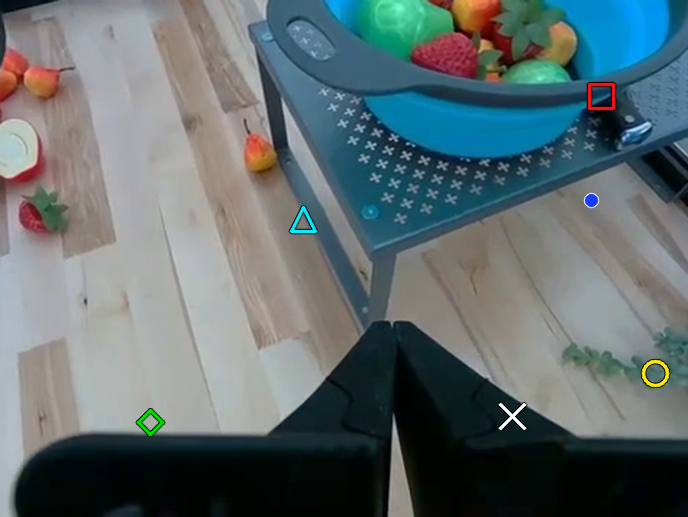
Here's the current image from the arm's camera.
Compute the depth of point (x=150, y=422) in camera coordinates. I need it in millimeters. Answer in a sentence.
The camera is 338 millimeters from point (x=150, y=422).
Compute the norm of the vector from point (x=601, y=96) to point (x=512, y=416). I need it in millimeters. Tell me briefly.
Roughly 193 millimeters in a straight line.
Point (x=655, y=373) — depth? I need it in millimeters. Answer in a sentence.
That's 333 millimeters.
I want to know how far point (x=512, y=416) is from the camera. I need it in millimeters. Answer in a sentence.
Its depth is about 62 millimeters.
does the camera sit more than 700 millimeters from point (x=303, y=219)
nope
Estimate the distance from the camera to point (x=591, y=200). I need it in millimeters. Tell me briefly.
Depth: 428 millimeters.
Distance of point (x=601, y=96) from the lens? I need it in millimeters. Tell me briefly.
205 millimeters, roughly.
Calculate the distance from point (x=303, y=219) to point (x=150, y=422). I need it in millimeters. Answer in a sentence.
I'd say 206 millimeters.
